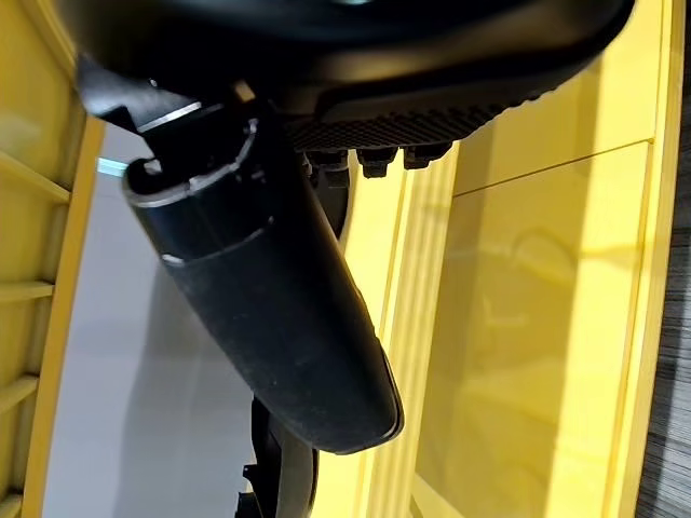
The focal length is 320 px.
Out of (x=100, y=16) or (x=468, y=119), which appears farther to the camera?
(x=468, y=119)

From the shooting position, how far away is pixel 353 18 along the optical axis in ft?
0.139

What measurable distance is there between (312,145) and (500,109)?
4.0 cm

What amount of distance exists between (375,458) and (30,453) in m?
0.529

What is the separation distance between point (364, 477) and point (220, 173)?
0.275 m

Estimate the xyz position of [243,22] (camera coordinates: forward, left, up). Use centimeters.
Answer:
(4.1, 1.3, 3.1)

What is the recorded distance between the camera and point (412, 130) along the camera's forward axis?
0.070 metres

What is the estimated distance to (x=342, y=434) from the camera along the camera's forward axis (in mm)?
84

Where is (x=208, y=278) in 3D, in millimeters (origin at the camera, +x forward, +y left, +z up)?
(56, 23, -2)

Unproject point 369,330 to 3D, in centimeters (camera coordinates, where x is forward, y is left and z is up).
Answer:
(7.8, -0.6, -1.5)

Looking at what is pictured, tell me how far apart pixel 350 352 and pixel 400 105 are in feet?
0.165

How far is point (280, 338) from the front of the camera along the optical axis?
0.209ft

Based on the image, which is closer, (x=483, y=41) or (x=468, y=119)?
(x=483, y=41)

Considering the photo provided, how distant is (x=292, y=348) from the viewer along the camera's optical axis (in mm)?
65

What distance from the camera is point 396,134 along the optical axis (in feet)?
0.237

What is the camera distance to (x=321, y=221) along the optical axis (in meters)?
0.063

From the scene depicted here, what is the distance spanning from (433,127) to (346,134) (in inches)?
0.74

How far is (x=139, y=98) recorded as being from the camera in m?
0.046

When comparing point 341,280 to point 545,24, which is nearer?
point 545,24

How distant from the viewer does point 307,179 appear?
6.1 centimetres
